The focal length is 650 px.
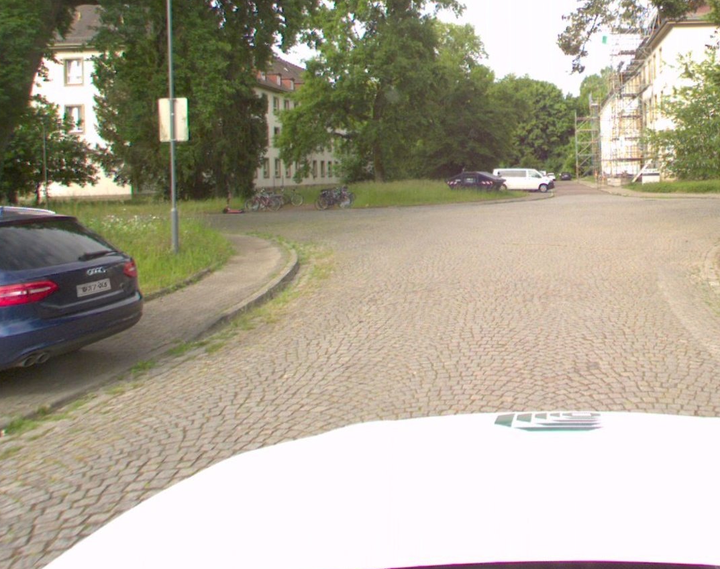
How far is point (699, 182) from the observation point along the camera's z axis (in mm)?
33873

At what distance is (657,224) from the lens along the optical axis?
16.2 meters

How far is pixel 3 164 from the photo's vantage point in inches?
969

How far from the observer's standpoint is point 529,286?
339 inches

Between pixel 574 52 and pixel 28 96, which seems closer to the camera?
pixel 574 52

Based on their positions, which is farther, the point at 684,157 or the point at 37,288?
the point at 684,157

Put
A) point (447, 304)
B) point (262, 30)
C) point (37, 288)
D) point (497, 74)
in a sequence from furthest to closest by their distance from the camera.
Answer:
1. point (497, 74)
2. point (262, 30)
3. point (447, 304)
4. point (37, 288)

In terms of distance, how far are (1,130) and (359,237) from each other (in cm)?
1320

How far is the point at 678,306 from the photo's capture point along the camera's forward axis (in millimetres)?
6686

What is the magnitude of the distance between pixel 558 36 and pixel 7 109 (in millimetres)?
17407

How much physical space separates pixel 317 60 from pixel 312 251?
41.6 meters

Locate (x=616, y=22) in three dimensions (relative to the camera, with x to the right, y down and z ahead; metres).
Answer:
(5.71, -5.78, 13.28)

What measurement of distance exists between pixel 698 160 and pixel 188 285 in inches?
1344

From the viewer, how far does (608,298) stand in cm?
760

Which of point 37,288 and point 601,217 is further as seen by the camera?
point 601,217

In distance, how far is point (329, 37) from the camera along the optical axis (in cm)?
5457

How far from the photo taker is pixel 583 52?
52.9ft

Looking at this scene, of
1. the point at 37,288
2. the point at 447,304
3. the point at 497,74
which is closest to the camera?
the point at 37,288

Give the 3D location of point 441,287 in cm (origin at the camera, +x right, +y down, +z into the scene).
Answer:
(114, 6, 906)

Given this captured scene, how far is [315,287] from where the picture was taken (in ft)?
34.4

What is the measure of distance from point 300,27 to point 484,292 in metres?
17.4

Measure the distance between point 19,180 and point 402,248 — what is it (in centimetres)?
3464

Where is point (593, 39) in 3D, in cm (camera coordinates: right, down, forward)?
(575, -595, 1489)
